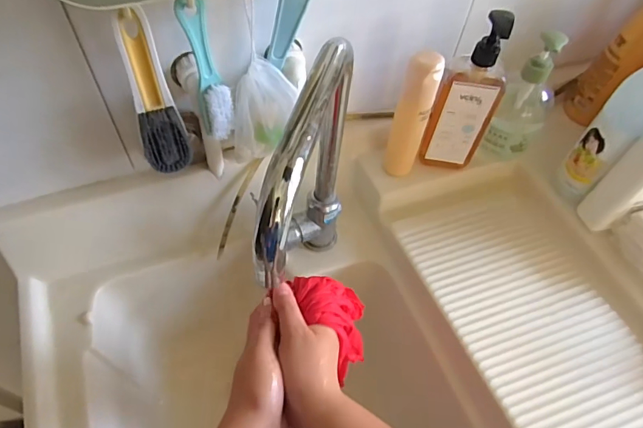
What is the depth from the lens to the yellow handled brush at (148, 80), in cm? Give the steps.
Edge pixels: (128, 7), (174, 172)
Real size across the view ~ 17.0 cm
Size in the image = sqrt((174 - 128)**2 + (172 - 7)**2) = 171 px
Focal length ~ 440 px
Depth = focal length * real size / size in the image = 440 * 17.0 / 171 = 43.7 cm
